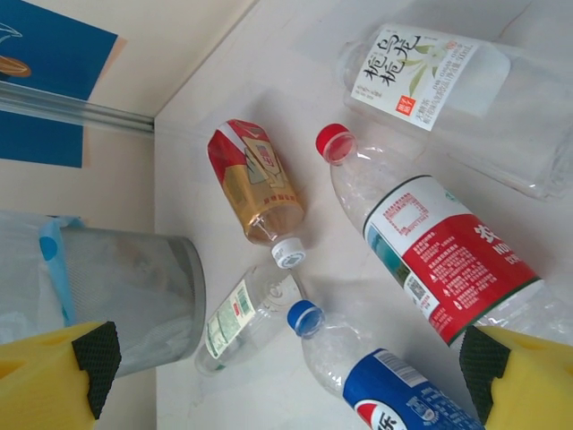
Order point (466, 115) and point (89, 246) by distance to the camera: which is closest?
point (466, 115)

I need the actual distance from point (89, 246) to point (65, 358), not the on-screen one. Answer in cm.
45.6

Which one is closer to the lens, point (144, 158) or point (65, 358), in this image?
point (65, 358)

